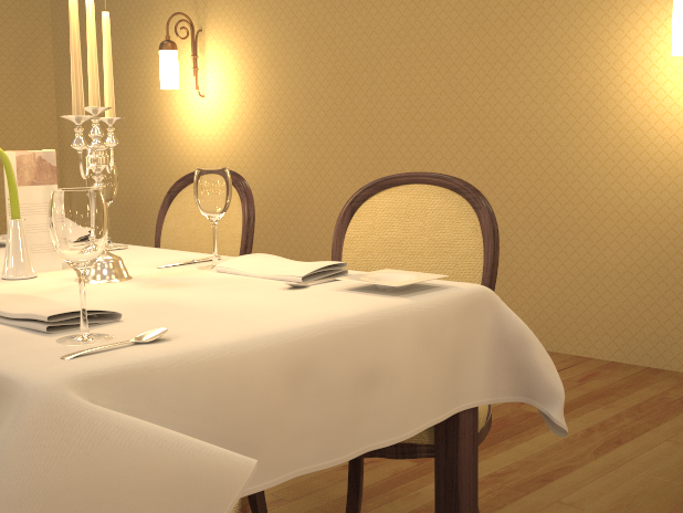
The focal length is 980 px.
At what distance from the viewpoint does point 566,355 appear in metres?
4.57

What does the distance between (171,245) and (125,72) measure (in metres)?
3.96

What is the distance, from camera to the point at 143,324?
1594 mm

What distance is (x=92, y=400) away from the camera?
4.20ft

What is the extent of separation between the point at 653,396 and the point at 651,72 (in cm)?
137

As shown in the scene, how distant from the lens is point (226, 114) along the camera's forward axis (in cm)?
604

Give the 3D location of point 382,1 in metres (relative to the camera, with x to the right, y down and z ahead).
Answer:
(0.22, -1.33, 5.12)

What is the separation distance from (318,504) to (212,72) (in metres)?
3.84

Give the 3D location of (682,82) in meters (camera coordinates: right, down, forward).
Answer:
(1.42, -0.72, 4.09)

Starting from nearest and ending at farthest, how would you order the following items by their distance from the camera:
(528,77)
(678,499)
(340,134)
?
(678,499)
(528,77)
(340,134)

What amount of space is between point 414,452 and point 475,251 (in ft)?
1.94

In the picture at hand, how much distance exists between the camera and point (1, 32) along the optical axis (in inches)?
274

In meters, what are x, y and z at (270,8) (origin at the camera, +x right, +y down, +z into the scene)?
(-0.41, -1.44, 5.68)

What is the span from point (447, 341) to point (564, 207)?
2.83m

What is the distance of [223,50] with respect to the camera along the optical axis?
5.99 metres

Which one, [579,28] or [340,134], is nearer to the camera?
[579,28]

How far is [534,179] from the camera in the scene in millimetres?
4621

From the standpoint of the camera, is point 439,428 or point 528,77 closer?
point 439,428

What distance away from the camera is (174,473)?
1.24 meters

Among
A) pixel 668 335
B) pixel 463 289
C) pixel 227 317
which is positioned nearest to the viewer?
pixel 227 317

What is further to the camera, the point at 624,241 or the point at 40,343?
the point at 624,241

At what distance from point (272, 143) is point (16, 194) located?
3.73 metres

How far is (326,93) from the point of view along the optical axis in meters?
5.46
